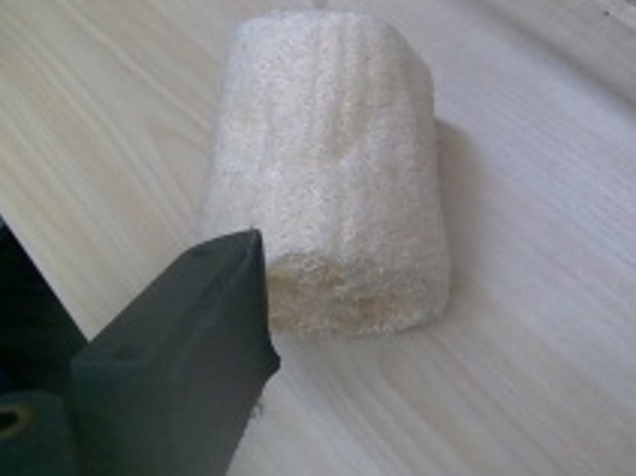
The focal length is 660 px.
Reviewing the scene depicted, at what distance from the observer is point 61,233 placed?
0.919 ft

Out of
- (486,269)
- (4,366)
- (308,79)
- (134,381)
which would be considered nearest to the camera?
(134,381)

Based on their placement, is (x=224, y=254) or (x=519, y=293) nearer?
(x=224, y=254)

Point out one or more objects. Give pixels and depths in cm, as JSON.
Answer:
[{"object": "loofah roll", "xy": [336, 170], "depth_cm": 15.8}]

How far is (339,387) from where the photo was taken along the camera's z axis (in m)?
0.204

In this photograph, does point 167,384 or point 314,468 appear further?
point 314,468

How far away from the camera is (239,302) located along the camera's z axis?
0.294 ft

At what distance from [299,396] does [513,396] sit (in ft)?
0.223

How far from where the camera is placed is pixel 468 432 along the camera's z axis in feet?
0.591

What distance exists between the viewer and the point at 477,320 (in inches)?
7.37

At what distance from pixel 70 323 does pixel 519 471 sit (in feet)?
0.890

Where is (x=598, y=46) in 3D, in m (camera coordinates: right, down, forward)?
(0.087, -0.060, 0.191)

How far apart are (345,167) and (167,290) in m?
0.081

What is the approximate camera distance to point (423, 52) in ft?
0.725

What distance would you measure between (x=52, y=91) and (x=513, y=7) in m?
0.204

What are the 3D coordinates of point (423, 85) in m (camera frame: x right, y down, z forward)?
(0.030, -0.043, 0.181)

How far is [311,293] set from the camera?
16.4cm

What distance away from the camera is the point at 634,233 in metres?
0.171
